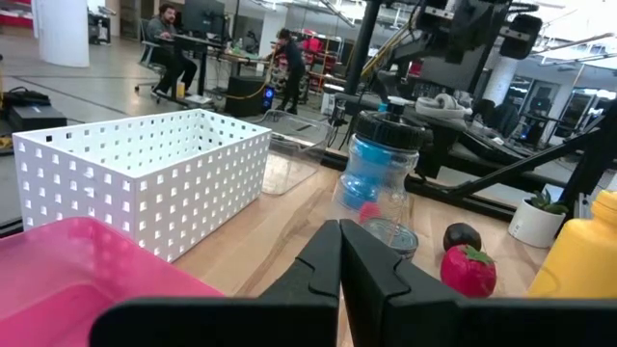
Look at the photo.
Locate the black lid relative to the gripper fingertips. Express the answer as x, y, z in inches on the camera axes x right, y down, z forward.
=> (2.1, -2.4, 6.7)
